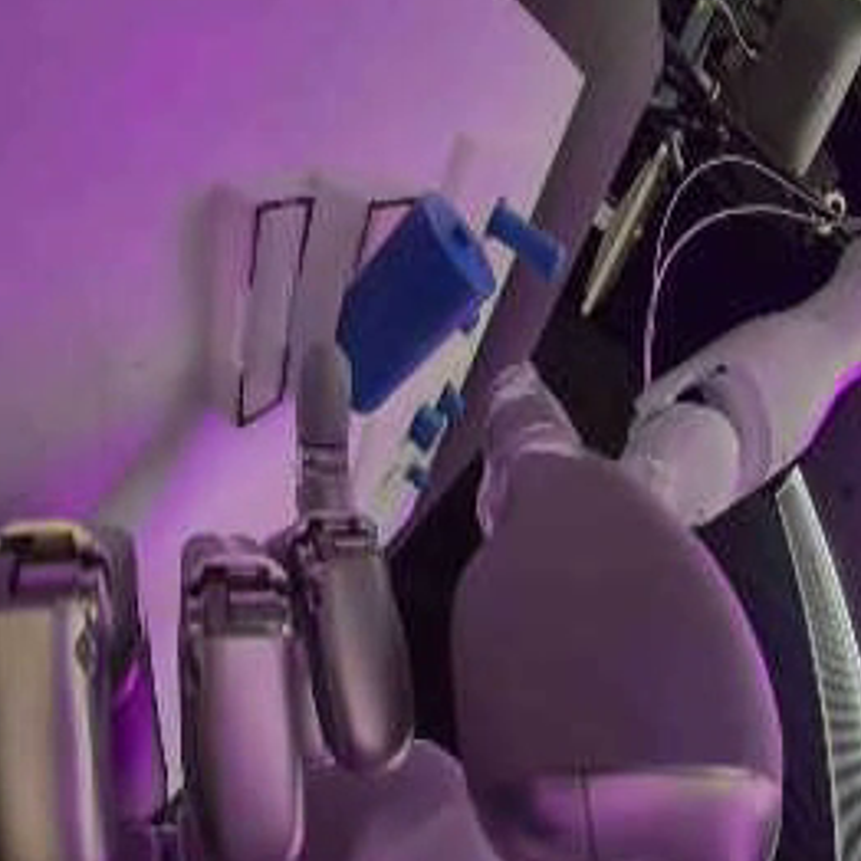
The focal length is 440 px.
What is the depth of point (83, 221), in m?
0.07
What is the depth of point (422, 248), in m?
0.12
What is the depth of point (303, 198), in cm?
9.4
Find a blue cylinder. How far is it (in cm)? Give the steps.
Location: (428, 277)
Edge pixels: (365, 269), (439, 344)
Size in pixels = √((439 − 365)² + (344 − 269)²) = 105 px
Physical size ≈ 2.9 cm
Depth = focal length × physical size / size in pixels = 440 × 2.9 / 105 = 12.2 cm
